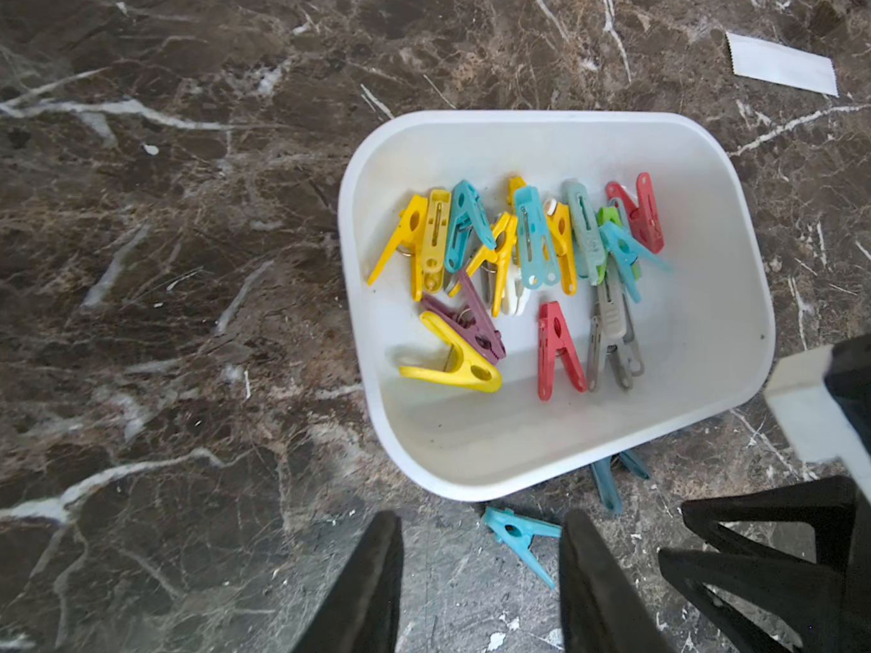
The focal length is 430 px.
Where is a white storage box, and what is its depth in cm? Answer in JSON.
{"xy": [474, 446], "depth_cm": 22.9}
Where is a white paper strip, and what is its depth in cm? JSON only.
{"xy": [762, 60], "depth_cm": 40.5}
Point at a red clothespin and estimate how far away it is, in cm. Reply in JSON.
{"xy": [555, 332], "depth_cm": 26.7}
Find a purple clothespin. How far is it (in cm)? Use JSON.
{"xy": [479, 332], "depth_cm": 24.6}
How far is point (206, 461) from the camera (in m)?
0.198
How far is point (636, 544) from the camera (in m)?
0.273
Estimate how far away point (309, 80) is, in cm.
24.5
